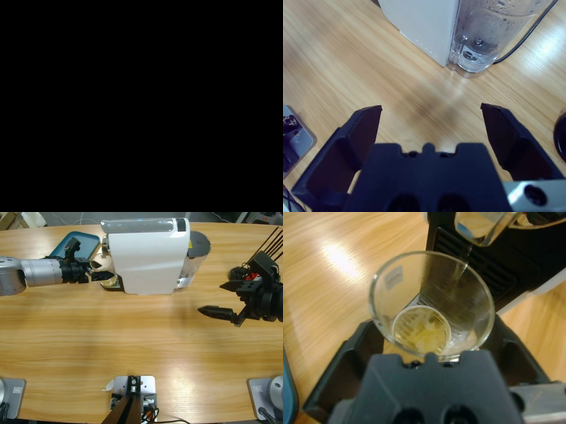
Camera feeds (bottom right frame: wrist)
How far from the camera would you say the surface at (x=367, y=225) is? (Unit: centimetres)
23.6
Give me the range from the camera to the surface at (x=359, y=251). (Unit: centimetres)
21.1
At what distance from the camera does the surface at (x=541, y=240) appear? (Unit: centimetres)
6.3
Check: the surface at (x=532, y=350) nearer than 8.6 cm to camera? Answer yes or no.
No
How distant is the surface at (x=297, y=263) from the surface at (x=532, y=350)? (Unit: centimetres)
37.2
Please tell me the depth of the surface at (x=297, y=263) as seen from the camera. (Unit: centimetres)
18.3
